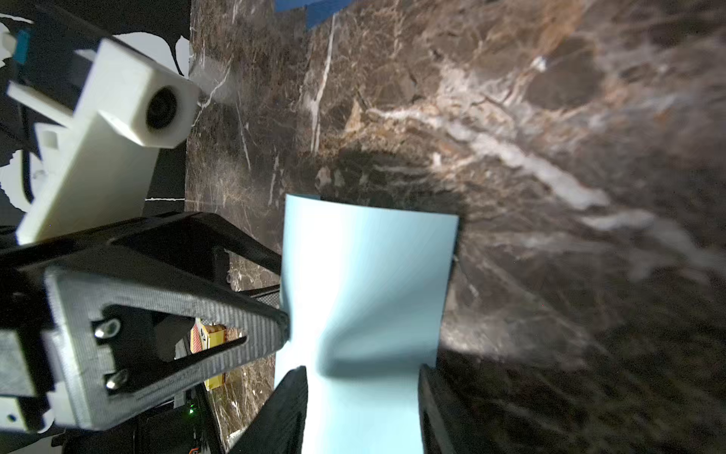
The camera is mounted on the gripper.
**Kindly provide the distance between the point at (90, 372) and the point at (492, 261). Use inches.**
5.6 inches

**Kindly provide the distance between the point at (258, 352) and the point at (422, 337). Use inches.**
2.8 inches

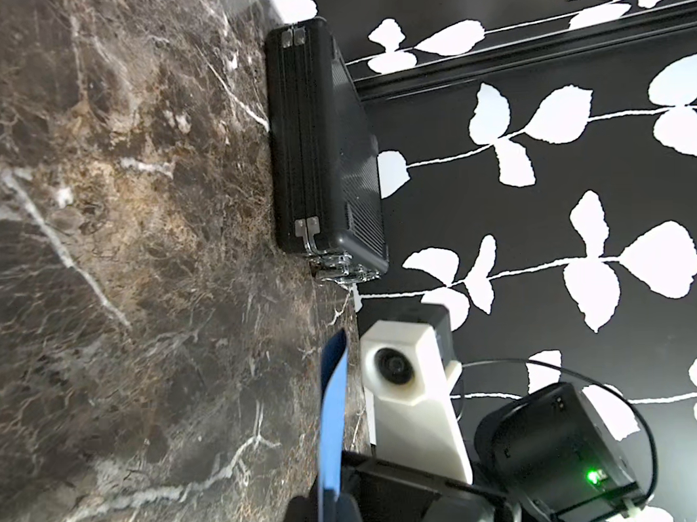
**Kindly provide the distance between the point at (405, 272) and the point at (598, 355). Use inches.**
12.7 inches

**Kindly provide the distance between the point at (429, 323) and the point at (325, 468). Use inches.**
4.3 inches

